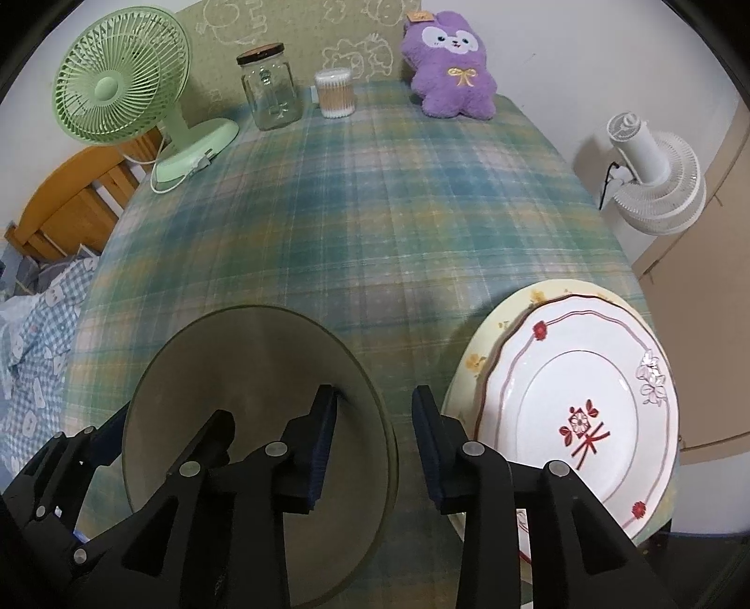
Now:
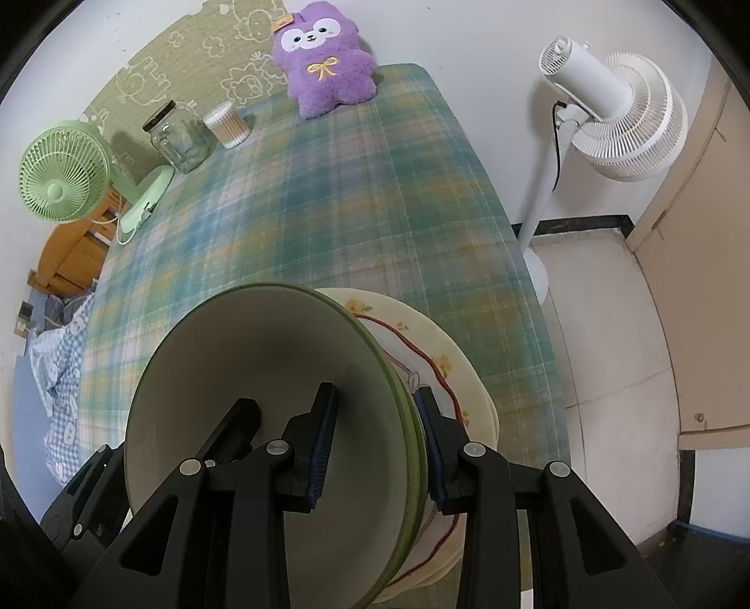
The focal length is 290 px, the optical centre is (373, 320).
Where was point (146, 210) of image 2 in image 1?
[206, 157]
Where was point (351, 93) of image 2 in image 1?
[480, 108]
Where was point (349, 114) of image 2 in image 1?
[477, 126]
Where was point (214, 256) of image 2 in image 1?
[362, 221]
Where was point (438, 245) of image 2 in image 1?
[597, 264]
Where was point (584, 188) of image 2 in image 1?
hidden
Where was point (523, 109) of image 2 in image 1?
[570, 159]
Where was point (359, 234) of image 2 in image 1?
[541, 241]
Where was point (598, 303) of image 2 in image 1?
hidden
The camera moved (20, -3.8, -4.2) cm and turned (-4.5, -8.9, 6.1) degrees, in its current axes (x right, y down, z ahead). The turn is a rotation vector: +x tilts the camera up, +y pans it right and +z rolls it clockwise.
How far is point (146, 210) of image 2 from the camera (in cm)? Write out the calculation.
Same point in image 1: (206, 157)
Lens distortion: too large to triangulate
Depth: about 38.6 cm
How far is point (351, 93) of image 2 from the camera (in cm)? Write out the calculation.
Same point in image 1: (480, 108)
Lens distortion: too large to triangulate
Depth: about 31.4 cm
